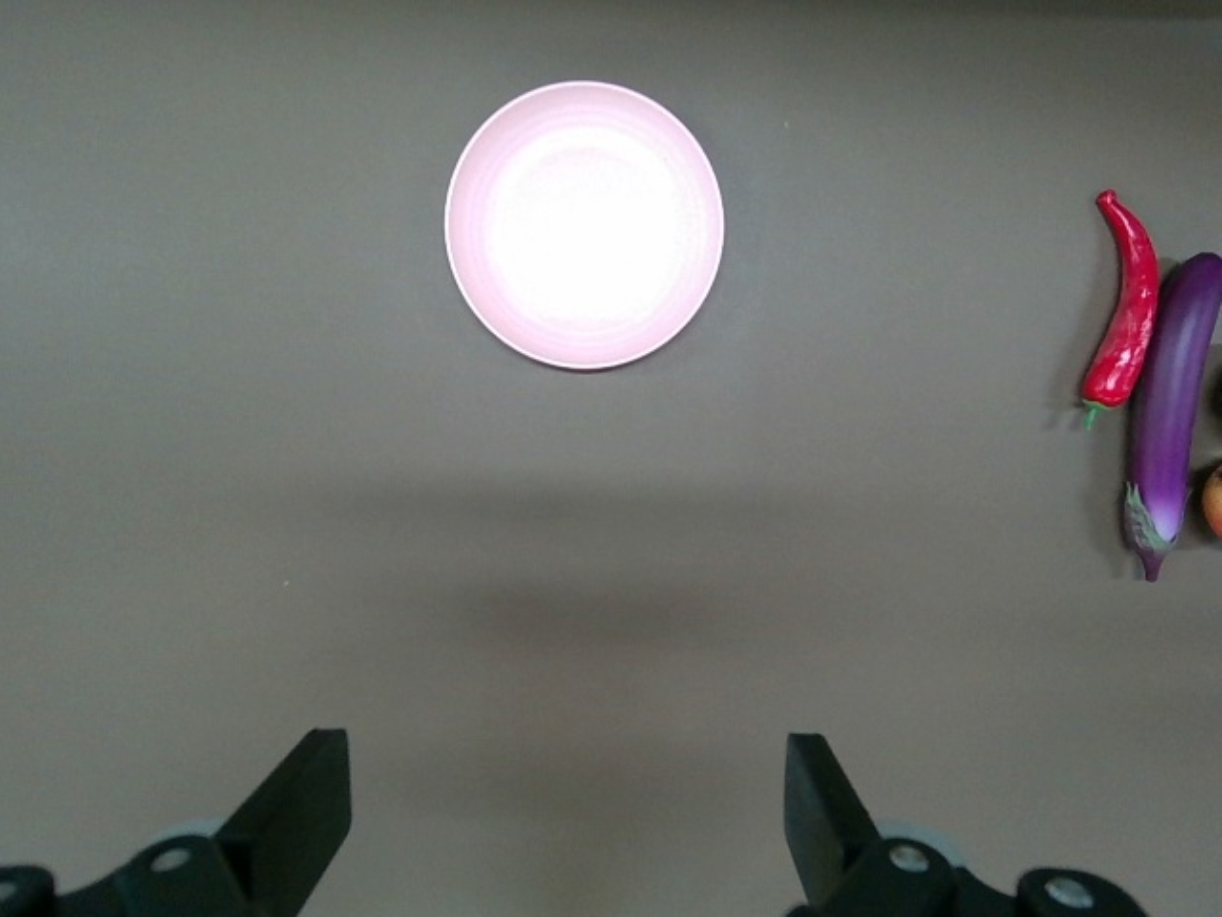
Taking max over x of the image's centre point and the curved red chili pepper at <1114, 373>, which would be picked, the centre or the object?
The object
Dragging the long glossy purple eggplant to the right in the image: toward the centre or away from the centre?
Away from the centre
